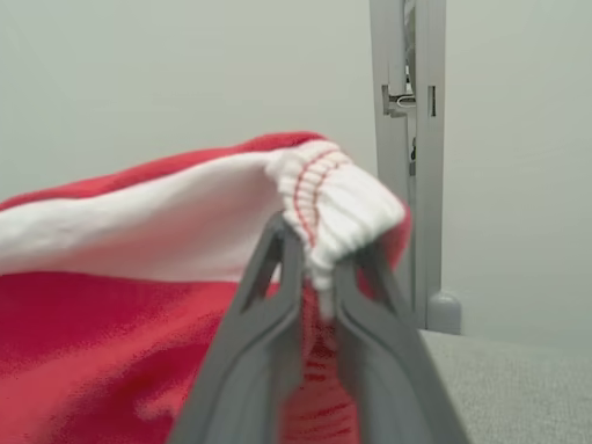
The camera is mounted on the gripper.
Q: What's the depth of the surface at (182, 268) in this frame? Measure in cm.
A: 12.1
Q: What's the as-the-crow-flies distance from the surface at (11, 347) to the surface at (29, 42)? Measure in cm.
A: 77.9
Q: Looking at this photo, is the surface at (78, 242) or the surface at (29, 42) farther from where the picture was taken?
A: surface at (29, 42)
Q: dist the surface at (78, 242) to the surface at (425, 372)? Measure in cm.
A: 8.0
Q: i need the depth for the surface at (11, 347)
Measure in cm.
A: 14.0
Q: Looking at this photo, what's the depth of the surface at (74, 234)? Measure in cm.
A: 11.9
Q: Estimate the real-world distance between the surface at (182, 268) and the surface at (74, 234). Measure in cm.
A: 2.3
